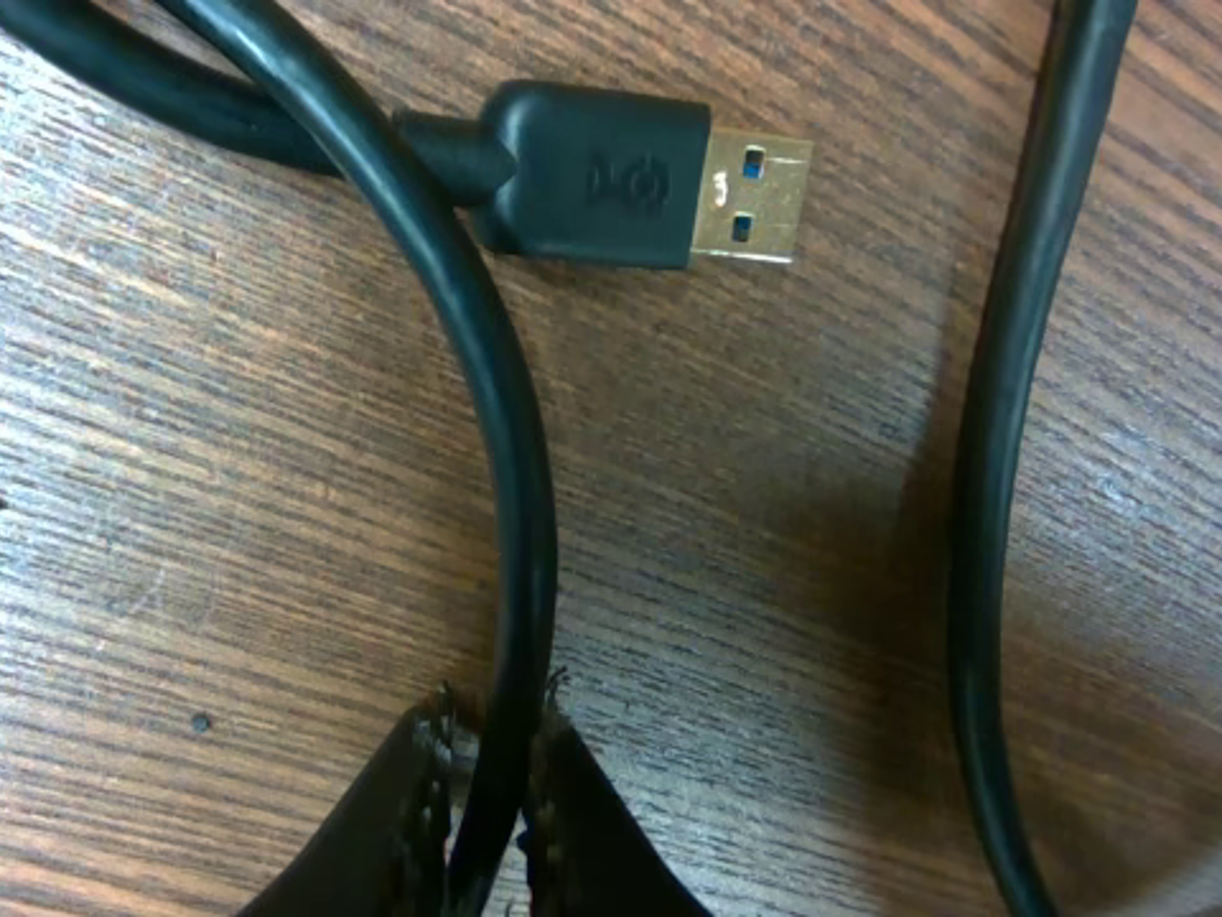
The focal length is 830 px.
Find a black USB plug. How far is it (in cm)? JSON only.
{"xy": [599, 177], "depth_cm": 7.6}
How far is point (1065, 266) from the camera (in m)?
0.093
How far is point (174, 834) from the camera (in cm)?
9.9
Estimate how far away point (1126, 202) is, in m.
0.092
